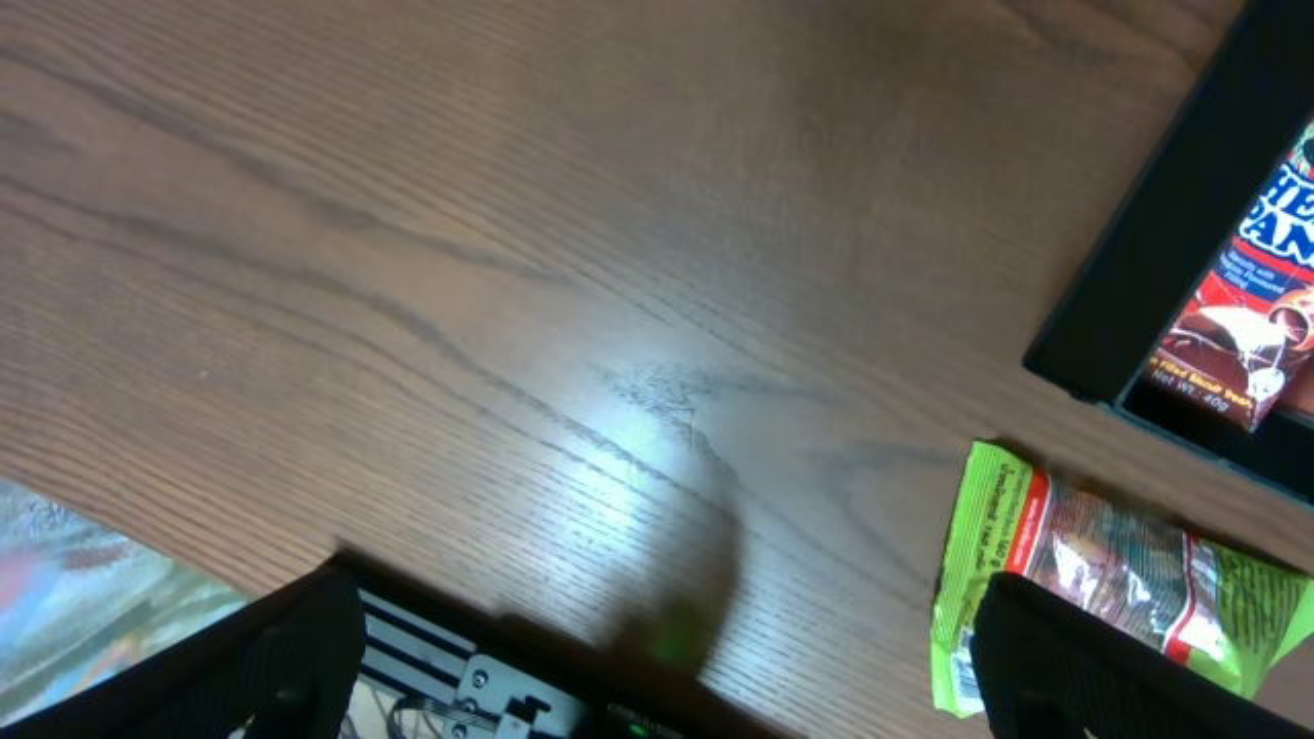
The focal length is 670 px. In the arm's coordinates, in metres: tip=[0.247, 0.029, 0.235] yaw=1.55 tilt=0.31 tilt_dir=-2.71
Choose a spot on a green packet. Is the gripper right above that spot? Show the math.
Green packet: at (1216, 606)
Going straight down, the gripper lands at: (727, 350)
Offset right in the image ≈ 0.219 m
Offset up in the image ≈ -0.102 m
Image right, in the arm's axes = (cos(yaw), sin(yaw)) = (cos(1.55), sin(1.55)) = (0.021, 1.000)
Image up, in the arm's axes = (-sin(yaw), cos(yaw)) = (-1.000, 0.021)
Move = offset right * image right + offset up * image up = 0.219 * (0.021, 1.000) + (-0.102) * (-1.000, 0.021) = (0.107, 0.217) m
New position = tip + move = (0.247, 0.029) + (0.107, 0.217) = (0.354, 0.246) m
Length of the move = sqrt(0.107^2 + 0.217^2) = 0.242 m
Lined up (within 0.02 m)? 0.242 >= 0.02, so no
